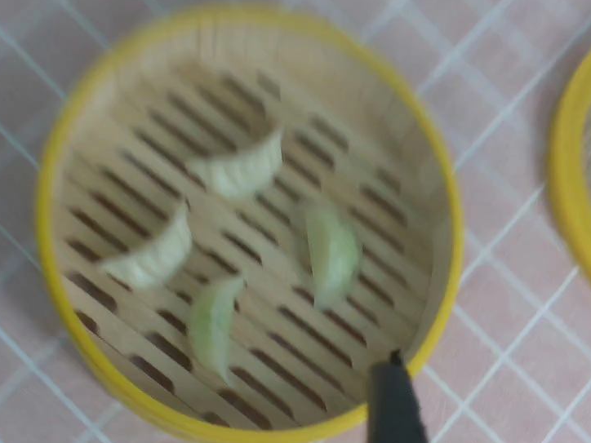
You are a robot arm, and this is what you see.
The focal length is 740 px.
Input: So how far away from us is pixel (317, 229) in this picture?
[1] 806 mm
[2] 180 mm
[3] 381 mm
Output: [3]
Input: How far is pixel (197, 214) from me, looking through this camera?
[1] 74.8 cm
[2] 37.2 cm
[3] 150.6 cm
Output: [2]
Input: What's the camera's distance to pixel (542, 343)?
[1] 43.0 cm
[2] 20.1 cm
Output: [1]
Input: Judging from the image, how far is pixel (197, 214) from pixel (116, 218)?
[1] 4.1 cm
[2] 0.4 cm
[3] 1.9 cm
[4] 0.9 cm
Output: [1]
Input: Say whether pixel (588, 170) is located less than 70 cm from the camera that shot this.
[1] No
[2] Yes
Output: [2]
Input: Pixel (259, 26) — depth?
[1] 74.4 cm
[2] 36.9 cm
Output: [2]
